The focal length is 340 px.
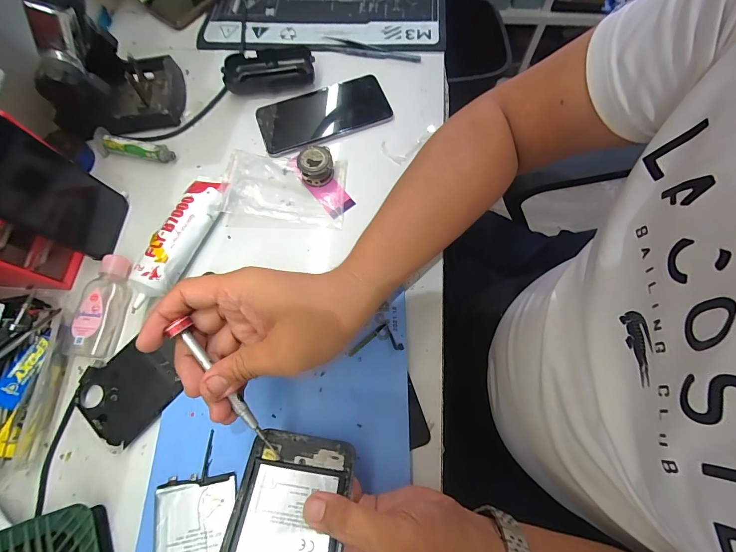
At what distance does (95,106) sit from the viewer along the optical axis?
0.379 meters

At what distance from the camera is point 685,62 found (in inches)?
8.44

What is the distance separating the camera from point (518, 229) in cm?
57.2

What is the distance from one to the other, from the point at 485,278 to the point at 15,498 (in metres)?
0.570

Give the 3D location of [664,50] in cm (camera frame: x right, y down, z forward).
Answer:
(19.2, -14.6, 22.1)

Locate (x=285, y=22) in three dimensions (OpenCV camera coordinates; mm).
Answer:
(-114, -352, 474)

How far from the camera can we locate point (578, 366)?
0.974 ft

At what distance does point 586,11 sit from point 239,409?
62.02 inches

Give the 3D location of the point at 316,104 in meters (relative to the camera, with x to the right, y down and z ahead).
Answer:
(-0.066, -0.218, 0.434)

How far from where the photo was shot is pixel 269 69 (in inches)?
17.49

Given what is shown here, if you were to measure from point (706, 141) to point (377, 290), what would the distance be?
0.722ft

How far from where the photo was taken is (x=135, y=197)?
39.5cm

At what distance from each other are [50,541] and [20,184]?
0.444 metres

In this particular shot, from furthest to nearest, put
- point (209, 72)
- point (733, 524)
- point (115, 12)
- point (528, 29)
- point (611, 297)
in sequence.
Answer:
point (528, 29), point (115, 12), point (209, 72), point (611, 297), point (733, 524)

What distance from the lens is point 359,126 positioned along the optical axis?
1.352 ft

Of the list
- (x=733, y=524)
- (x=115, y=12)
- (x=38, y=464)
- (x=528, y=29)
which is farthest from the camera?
(x=528, y=29)

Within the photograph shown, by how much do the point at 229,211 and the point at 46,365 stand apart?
21.7 cm

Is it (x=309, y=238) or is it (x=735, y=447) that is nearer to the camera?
(x=735, y=447)

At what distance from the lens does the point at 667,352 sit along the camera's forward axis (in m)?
0.217

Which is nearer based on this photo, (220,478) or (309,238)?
(220,478)

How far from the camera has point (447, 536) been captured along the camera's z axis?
21.6cm

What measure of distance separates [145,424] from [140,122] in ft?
1.127

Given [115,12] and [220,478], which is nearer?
[220,478]
